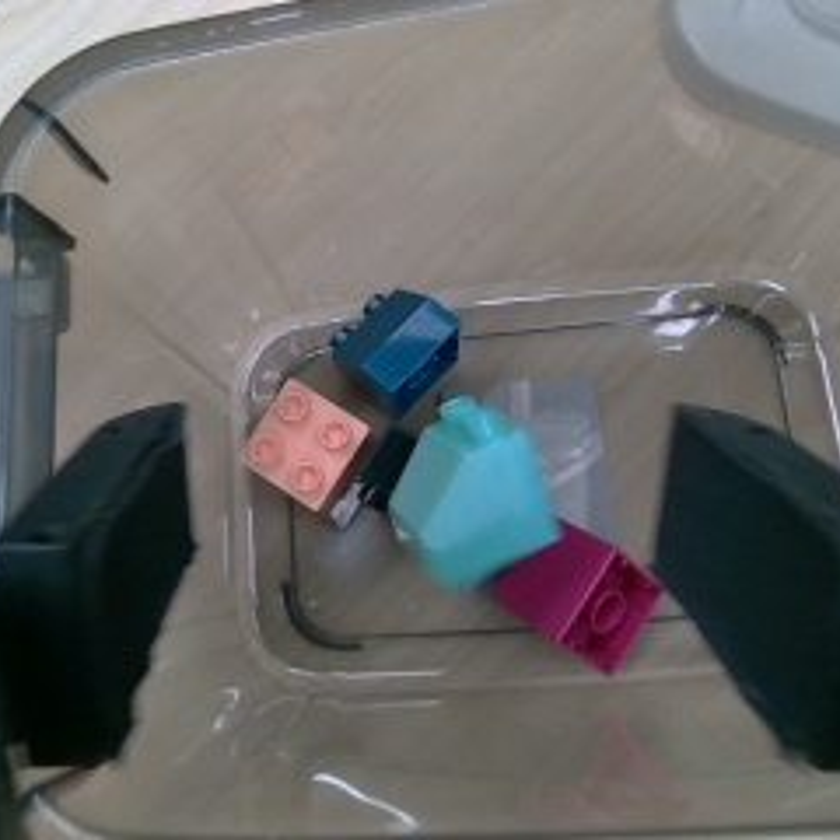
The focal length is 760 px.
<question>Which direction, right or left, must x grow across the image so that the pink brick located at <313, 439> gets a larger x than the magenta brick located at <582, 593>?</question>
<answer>left</answer>
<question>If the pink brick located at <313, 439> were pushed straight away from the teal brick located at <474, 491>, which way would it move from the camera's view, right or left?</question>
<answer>left</answer>
